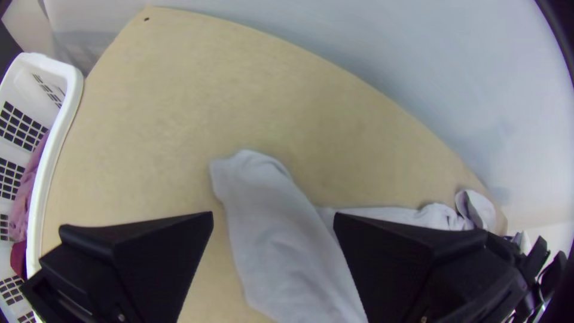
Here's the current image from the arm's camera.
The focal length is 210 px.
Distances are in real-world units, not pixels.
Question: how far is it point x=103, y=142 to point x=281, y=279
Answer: Approx. 0.203m

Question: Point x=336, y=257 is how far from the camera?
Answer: Approx. 0.170m

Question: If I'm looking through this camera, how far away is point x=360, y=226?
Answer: Approx. 0.080m

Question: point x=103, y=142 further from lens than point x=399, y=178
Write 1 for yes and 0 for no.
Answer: 0

